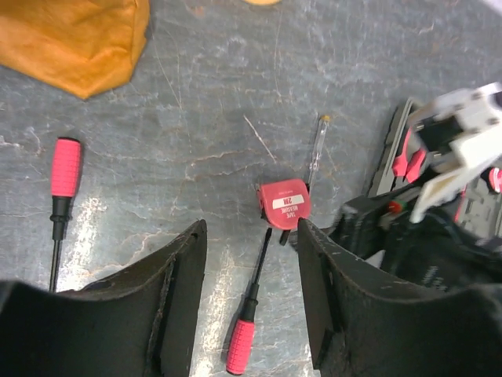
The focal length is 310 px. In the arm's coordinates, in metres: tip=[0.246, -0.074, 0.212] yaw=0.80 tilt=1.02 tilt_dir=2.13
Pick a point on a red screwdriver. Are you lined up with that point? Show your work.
Red screwdriver: at (65, 161)
Spot straight below the gripper: (186, 226)
Gap right in the image: about -0.117 m
Gap up in the image: about 0.060 m
Image right, in the arm's axes = (cos(yaw), sin(yaw)) = (cos(0.80), sin(0.80)) = (0.697, 0.717)
Image up, in the arm's axes = (-sin(yaw), cos(yaw)) = (-0.717, 0.697)
Move = gap right * image right + gap up * image up = -0.117 * (0.697, 0.717) + 0.060 * (-0.717, 0.697) = (-0.125, -0.042) m
Goal = tip + move = (0.246, -0.074) + (-0.125, -0.042) = (0.121, -0.116) m
Distance to move = sqrt((-0.125)^2 + (-0.042)^2) = 0.132 m
Lined up (within 0.02 m)? 0.132 >= 0.02, so no
